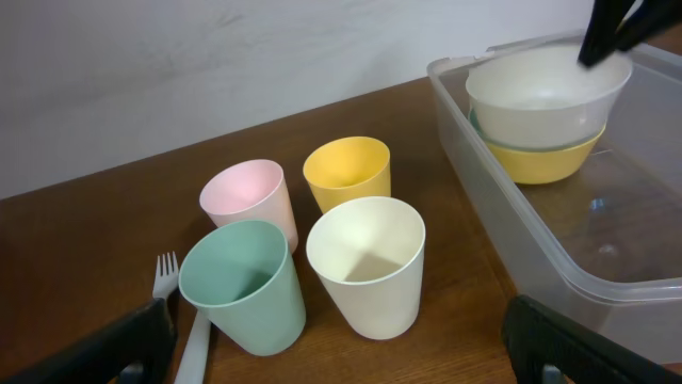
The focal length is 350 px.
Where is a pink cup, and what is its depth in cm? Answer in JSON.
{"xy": [245, 193], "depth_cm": 34.0}
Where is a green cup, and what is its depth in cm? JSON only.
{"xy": [240, 287], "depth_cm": 29.0}
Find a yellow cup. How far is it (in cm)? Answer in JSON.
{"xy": [346, 169], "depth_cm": 33.7}
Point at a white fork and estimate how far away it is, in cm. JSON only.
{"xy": [166, 268], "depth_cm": 36.6}
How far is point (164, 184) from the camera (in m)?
0.520
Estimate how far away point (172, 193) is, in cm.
49.2
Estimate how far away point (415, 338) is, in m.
0.250
